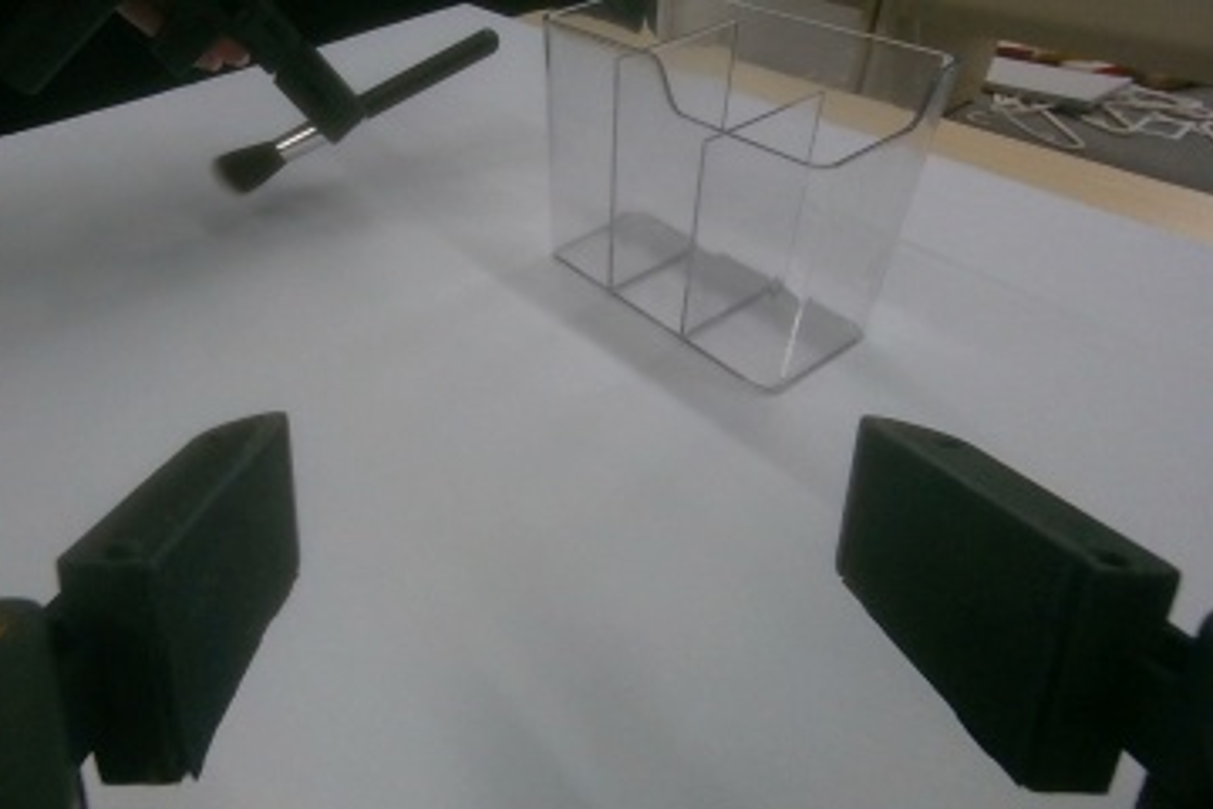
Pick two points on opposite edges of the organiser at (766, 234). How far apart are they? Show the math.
Physical size: about 13.3 cm
Edges: (550, 140), (898, 232)
Size in pixels = sqrt((898 - 550)^2 + (232 - 140)^2) = 360 px
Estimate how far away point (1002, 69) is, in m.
2.032
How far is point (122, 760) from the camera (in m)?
0.066
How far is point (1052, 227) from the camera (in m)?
0.329
